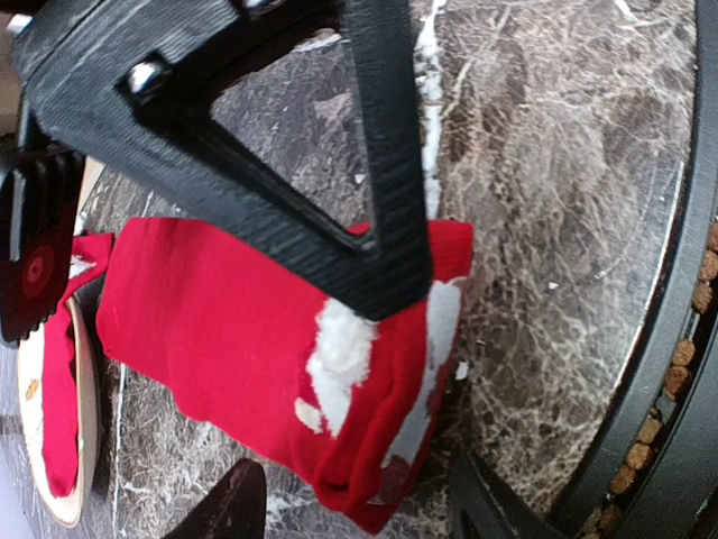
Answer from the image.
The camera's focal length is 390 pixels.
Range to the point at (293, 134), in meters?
That's 0.15 meters.
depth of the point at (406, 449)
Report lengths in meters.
That's 0.08 meters.
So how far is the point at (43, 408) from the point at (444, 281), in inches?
Around 13 inches, point to point.
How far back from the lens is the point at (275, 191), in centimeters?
Maybe 7 centimeters.
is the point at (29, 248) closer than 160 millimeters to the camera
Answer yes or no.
Yes.
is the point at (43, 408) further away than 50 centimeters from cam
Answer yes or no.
No.
